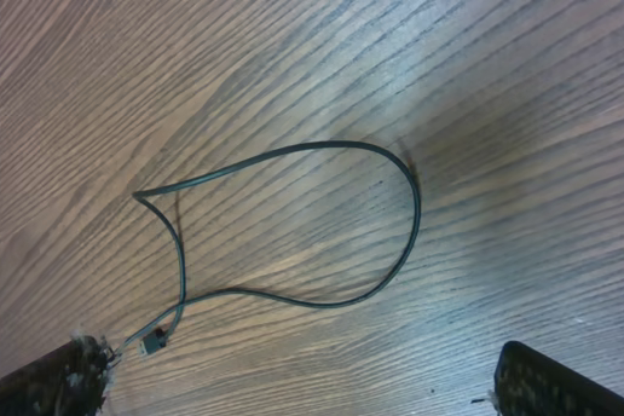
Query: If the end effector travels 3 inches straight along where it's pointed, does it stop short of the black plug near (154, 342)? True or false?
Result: true
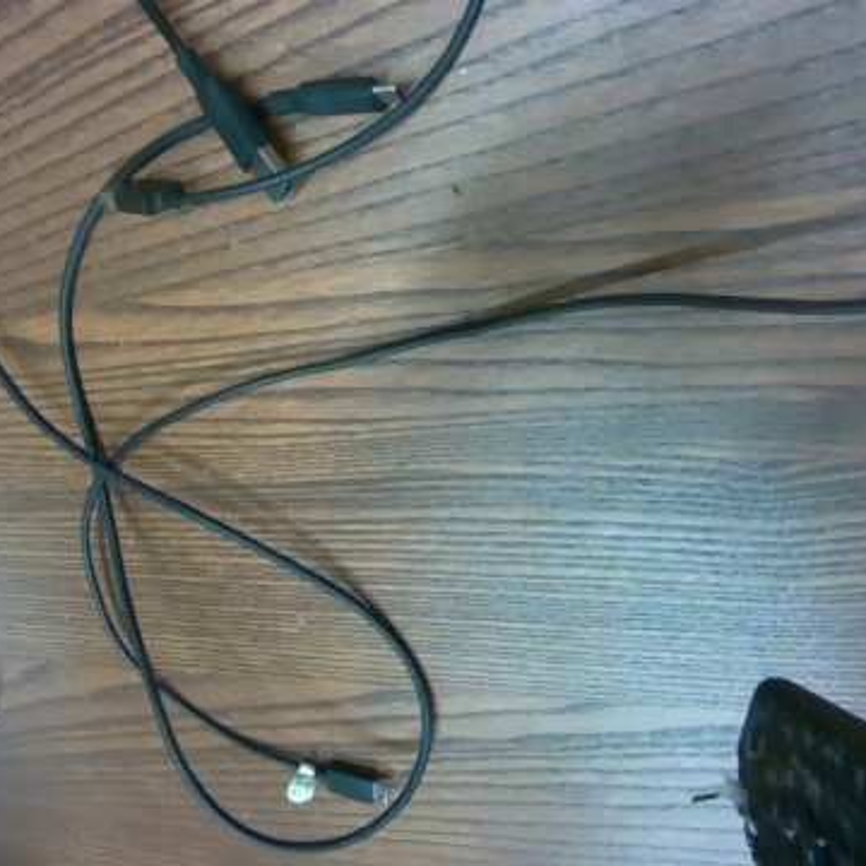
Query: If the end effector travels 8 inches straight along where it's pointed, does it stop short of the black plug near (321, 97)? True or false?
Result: false
